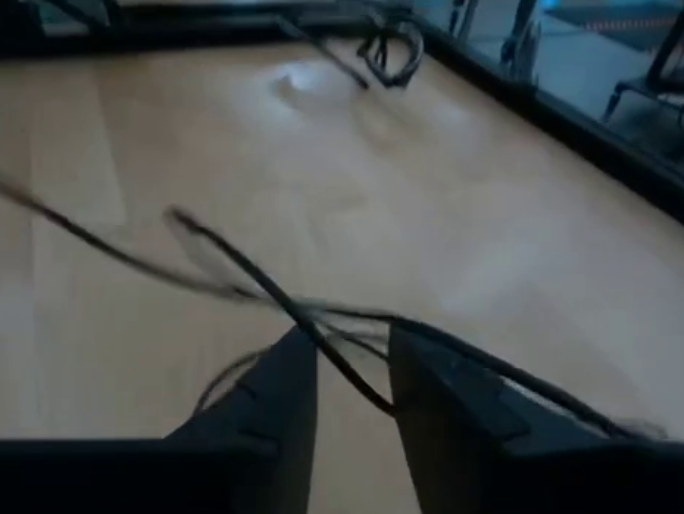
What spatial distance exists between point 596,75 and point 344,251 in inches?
112.76

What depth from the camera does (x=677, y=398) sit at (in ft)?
0.667

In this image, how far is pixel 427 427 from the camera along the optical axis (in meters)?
0.082

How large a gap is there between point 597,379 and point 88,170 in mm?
278

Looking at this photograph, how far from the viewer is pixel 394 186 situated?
29.4 centimetres

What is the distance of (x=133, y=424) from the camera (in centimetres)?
16.0

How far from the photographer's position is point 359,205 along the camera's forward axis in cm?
27.4

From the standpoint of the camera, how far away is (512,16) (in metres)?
2.814

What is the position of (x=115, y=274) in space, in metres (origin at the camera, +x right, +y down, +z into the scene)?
(-0.103, 0.008, 0.209)

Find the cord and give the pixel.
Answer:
(225, 246)

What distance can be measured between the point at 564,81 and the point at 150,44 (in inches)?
99.90

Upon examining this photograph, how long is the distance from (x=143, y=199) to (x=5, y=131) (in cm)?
11.9

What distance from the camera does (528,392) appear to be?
19.5cm

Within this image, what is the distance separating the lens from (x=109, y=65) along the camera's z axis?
1.221ft

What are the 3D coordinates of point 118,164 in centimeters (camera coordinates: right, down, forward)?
(-13.2, -5.5, 27.3)

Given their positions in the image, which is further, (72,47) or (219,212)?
(72,47)

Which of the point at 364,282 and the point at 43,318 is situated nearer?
the point at 43,318

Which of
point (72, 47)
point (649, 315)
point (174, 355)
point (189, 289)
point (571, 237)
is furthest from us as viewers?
point (72, 47)
